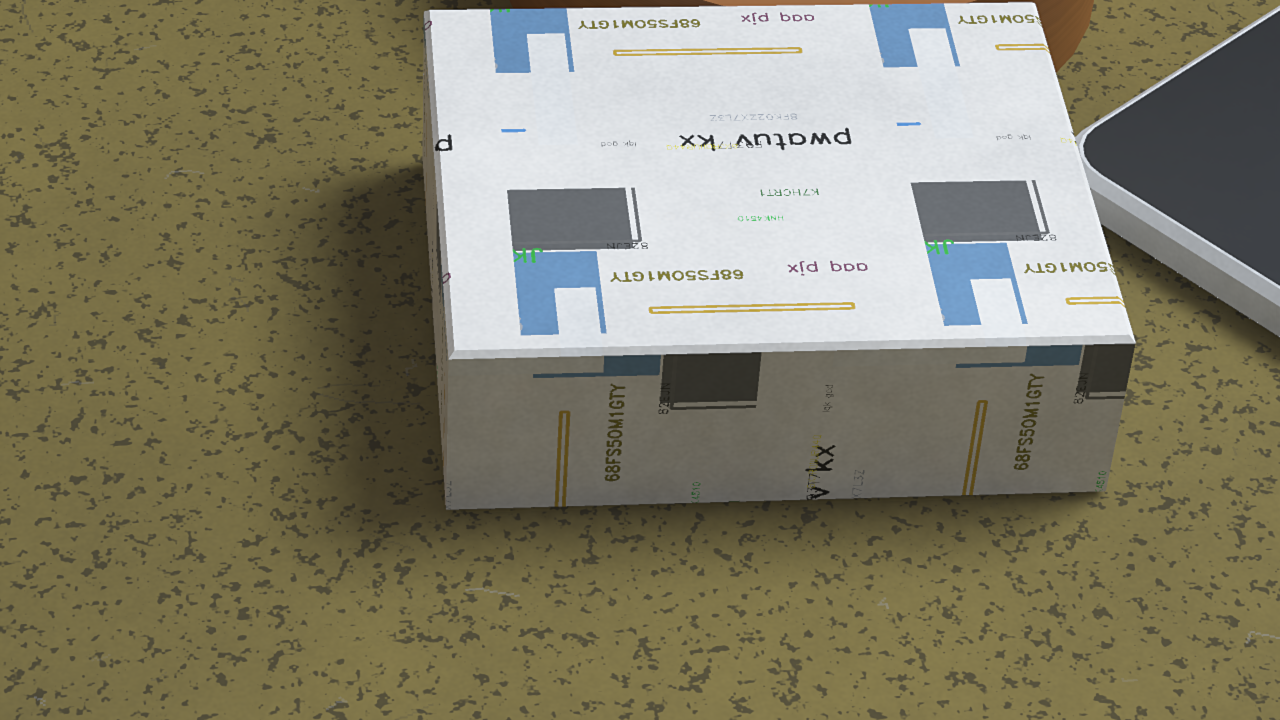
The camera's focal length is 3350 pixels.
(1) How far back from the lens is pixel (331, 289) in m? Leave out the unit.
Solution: 0.475
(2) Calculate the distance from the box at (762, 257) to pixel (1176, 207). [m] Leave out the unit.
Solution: 0.076
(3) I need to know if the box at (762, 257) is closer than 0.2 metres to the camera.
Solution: no
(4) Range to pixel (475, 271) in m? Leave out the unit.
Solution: 0.436
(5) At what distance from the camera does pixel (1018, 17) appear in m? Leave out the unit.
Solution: 0.484
